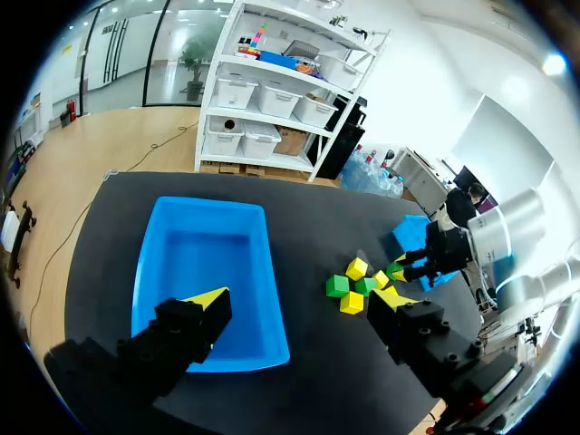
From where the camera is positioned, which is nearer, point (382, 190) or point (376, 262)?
point (376, 262)

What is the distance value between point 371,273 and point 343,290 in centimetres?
12.5

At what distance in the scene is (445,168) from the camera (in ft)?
8.408

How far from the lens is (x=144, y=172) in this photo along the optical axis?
1.040ft

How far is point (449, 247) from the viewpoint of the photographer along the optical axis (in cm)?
27.3

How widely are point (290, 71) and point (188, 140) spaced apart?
1233 mm

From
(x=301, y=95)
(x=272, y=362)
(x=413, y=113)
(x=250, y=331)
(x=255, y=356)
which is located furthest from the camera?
(x=413, y=113)

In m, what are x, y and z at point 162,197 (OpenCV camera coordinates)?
(-0.201, -0.036, 0.229)

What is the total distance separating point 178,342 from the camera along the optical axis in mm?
52

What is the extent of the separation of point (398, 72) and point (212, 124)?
2139 mm

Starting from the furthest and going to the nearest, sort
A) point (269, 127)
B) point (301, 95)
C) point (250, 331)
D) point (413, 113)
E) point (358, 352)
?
point (413, 113), point (269, 127), point (301, 95), point (358, 352), point (250, 331)

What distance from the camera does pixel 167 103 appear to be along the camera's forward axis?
189.4 cm

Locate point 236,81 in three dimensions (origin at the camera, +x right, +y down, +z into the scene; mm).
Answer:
(-424, -962, 998)

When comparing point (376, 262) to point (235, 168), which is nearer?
point (376, 262)

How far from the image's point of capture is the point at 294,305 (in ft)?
0.923

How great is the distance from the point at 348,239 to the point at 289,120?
1231 millimetres

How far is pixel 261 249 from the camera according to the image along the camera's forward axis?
25.7 cm

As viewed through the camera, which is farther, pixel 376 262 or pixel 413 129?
pixel 413 129

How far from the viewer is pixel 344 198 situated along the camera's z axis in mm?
549

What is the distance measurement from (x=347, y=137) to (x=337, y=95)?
1.492 ft

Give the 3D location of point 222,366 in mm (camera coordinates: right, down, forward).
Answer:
(-73, 139, 133)

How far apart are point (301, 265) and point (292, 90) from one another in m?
1.542

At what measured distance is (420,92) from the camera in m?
1.727
